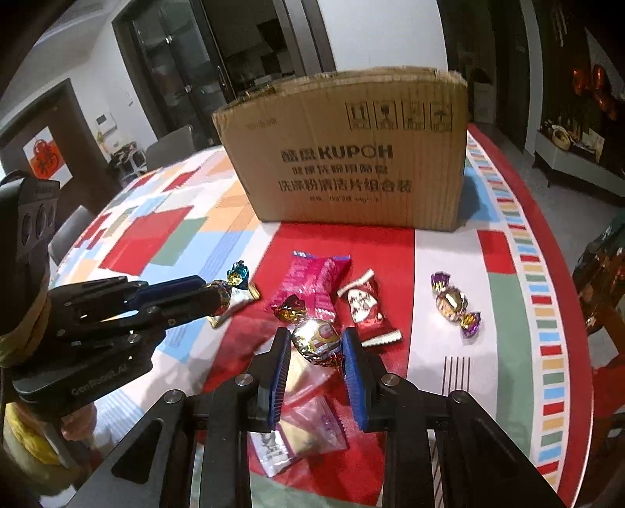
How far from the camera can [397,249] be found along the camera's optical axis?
0.221 m

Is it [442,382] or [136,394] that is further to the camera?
[136,394]

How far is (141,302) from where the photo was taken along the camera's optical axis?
123 mm

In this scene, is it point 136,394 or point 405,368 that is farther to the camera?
point 136,394

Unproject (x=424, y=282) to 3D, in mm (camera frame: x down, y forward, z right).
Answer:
(11, 191, 92)

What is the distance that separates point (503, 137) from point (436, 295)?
3134 mm

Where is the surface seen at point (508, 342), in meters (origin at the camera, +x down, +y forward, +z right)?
(0.056, 0.135, 0.147)

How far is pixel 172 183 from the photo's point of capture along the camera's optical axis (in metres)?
0.561

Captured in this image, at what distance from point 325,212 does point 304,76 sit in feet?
5.020

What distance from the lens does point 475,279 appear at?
0.178 meters

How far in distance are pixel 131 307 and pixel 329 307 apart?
0.143 metres

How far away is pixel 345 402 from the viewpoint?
0.145m

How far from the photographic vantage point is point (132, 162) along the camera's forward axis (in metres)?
1.529

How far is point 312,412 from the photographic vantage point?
14.0 centimetres

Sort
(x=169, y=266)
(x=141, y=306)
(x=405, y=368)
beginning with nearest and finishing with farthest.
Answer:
(x=141, y=306) → (x=405, y=368) → (x=169, y=266)

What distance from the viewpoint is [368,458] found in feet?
0.379

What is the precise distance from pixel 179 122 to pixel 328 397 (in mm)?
2163
